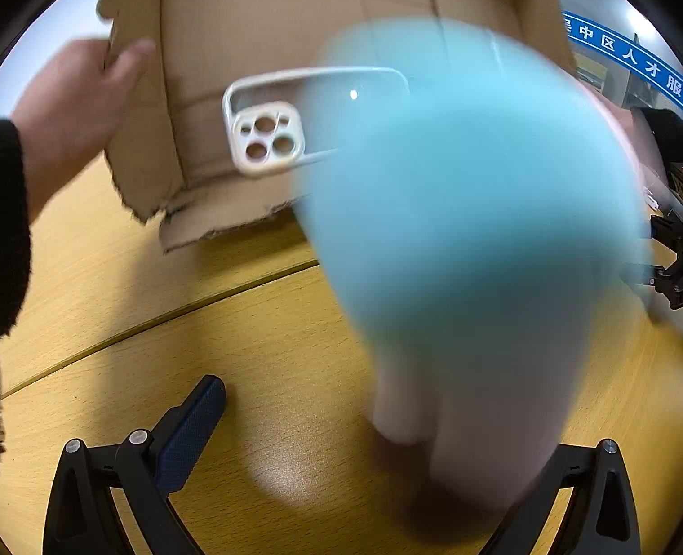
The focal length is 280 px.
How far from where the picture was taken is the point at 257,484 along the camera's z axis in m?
0.074

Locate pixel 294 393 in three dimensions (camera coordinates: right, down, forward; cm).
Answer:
(-1.8, 4.5, 9.8)

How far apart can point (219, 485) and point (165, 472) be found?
0.033m

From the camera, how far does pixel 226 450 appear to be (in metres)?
0.082

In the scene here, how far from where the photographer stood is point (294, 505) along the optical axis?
2.76 inches

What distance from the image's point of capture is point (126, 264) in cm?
14.5

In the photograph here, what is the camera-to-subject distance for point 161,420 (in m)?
0.066

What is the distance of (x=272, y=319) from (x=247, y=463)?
63mm

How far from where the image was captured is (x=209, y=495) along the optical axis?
0.069 metres

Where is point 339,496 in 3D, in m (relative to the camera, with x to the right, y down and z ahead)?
(-0.001, 0.075, 0.073)

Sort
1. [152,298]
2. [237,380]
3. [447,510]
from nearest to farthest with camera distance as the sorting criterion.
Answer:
[447,510] < [237,380] < [152,298]

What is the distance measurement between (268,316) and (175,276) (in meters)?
0.065

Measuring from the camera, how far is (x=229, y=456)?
0.265 ft

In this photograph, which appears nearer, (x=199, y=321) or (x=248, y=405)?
(x=248, y=405)

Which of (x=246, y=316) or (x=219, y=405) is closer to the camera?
(x=219, y=405)

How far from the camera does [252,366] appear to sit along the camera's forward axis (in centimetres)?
10.6

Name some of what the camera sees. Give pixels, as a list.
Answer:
- clear phone case [278, 122]

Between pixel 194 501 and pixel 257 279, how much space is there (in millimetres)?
107
